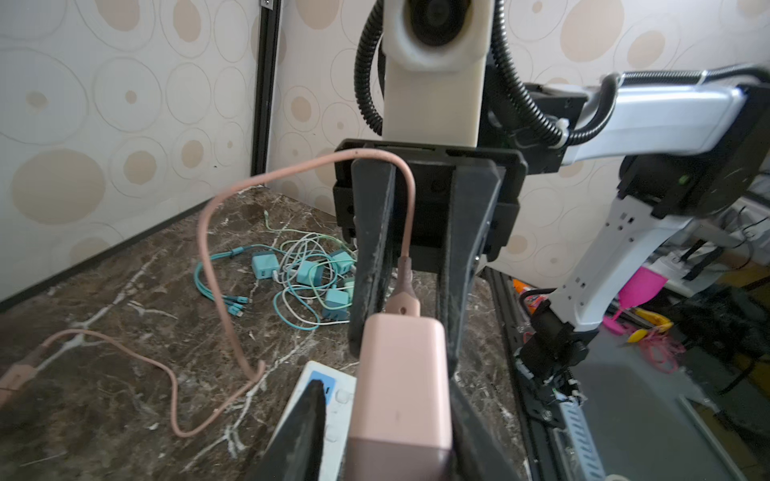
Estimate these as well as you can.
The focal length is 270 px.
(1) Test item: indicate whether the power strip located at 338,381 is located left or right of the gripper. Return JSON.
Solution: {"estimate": "left"}
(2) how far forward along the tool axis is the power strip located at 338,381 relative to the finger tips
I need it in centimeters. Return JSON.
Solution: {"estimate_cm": 17.7}
